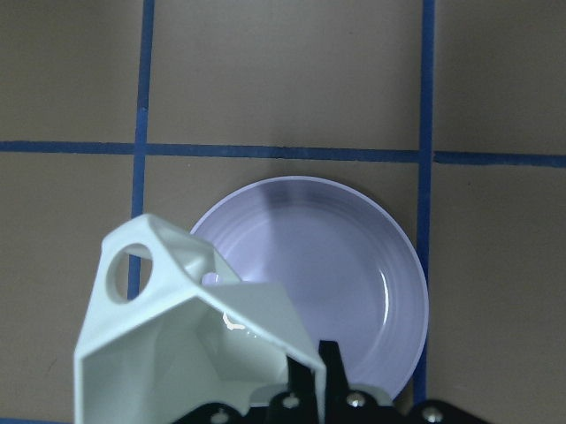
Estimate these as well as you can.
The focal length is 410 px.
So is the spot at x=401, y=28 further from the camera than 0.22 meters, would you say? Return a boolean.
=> True
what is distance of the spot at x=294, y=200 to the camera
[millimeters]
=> 325
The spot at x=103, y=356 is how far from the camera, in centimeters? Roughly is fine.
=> 15
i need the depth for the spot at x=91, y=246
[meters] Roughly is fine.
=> 0.35
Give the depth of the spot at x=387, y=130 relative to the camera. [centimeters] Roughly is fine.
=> 34
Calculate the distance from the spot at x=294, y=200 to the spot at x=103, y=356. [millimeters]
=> 203
